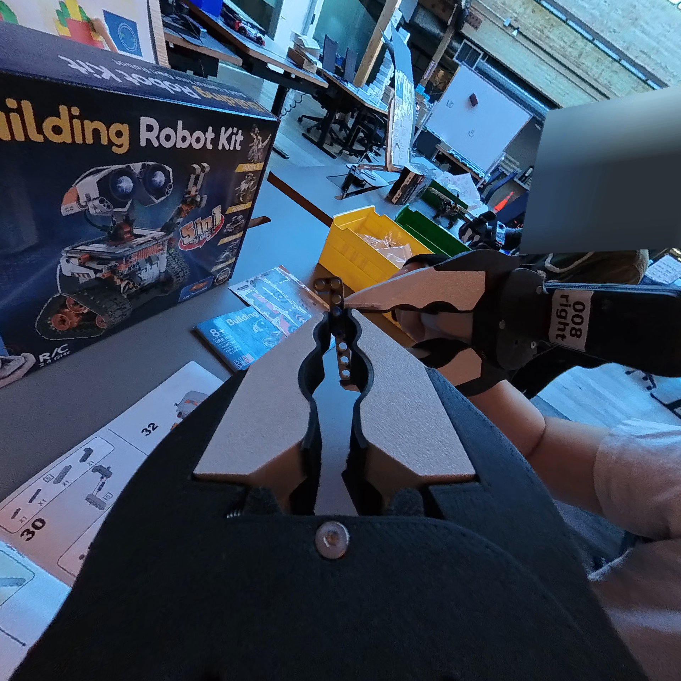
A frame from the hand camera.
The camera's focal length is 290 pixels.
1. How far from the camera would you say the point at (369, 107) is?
3.81 metres
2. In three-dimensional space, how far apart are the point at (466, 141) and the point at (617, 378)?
3.52 metres
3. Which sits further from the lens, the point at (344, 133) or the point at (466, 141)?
The point at (344, 133)
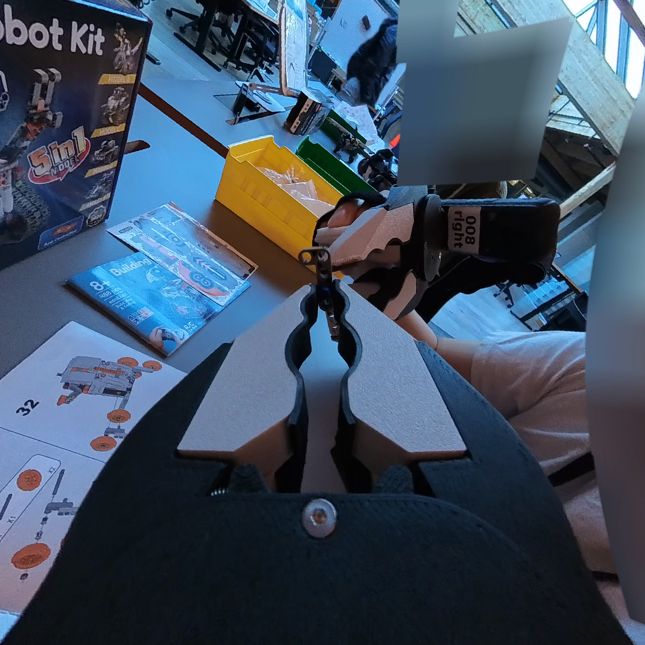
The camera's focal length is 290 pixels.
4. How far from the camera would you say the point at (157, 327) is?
0.33 metres
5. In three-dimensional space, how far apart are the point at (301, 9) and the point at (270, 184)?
1.08 metres
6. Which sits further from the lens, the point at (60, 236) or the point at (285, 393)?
The point at (60, 236)
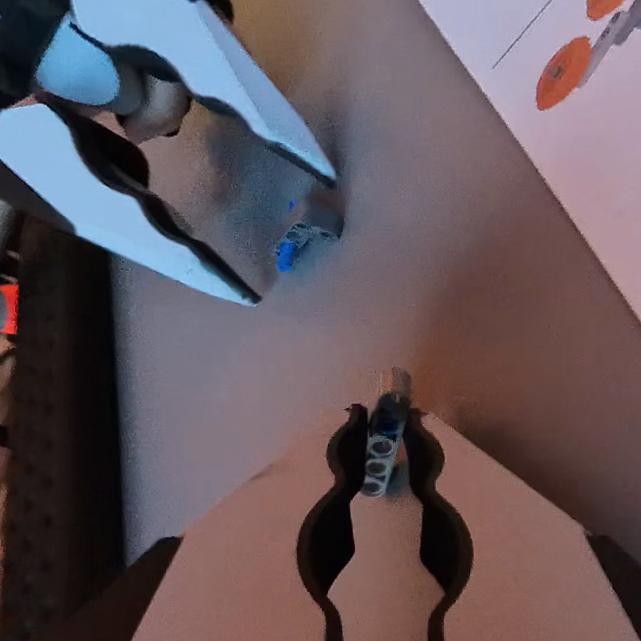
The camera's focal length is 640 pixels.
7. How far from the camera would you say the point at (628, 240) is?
0.13 metres
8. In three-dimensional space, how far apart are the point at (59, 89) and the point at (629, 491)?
0.24 metres
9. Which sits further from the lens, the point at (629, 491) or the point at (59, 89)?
The point at (59, 89)
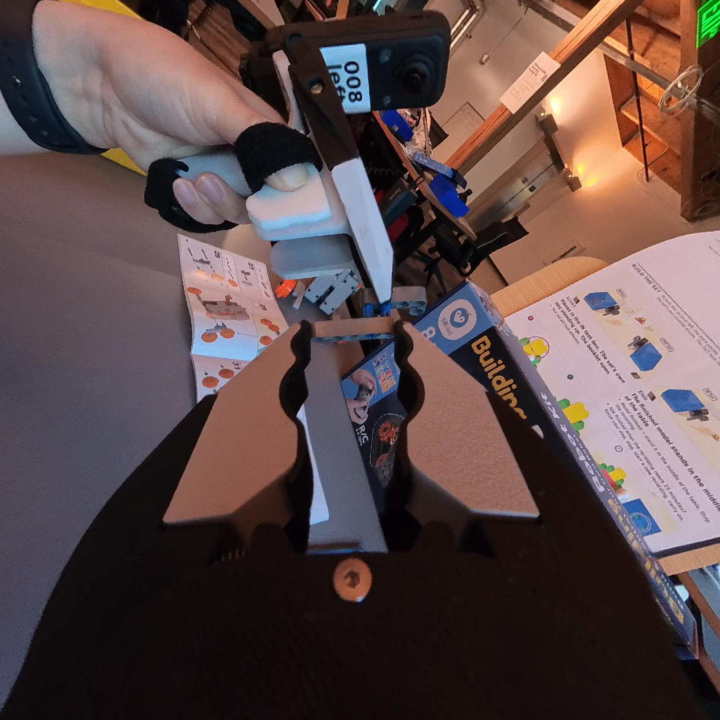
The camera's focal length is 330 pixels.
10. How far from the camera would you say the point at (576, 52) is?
2.66 metres
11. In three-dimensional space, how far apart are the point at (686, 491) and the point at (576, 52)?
3.83 metres
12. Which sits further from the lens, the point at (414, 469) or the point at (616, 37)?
The point at (616, 37)
